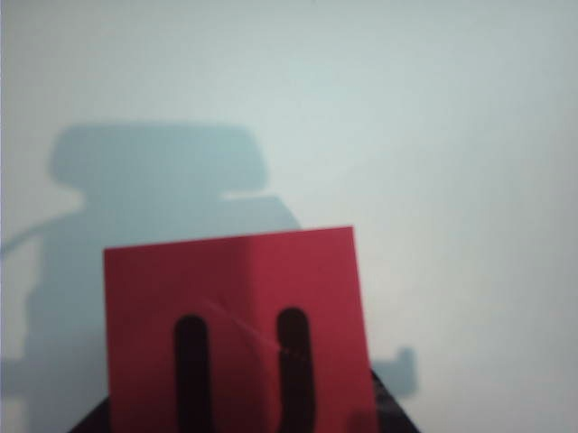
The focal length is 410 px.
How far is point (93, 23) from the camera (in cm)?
16.7
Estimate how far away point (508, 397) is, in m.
0.162
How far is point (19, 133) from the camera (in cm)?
16.5
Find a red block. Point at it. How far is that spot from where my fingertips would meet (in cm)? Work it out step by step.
Where the fingertips would meet: at (256, 381), depth: about 9.5 cm
Red block: at (269, 302), depth: about 8.1 cm
Forward = object depth - fingertip depth = 8.1 - 9.5 = -1.4 cm
Right of the fingertips: about 0.4 cm
Down from the fingertips: about -2.1 cm
Total distance = sqrt(forward^2 + right^2 + down^2) = sqrt((-1.4)^2 + 0.4^2 + (-2.1)^2) = 2.6 cm
